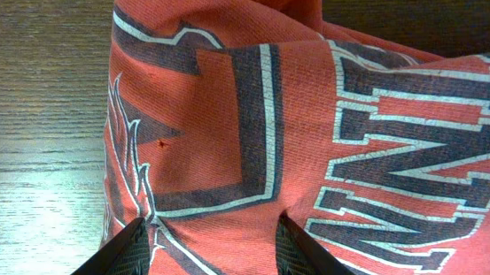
**To point the jaws dead-on at the T-shirt at pixel <281, 113>, how much should they move horizontally and vertically in the end effector's frame? Reply in plain English.**
Translate 2.1 centimeters right and 3.9 centimeters up.

**The T-shirt at pixel <281, 113> is how far from the camera? Reply in plain English.**
About 8.6 centimeters.

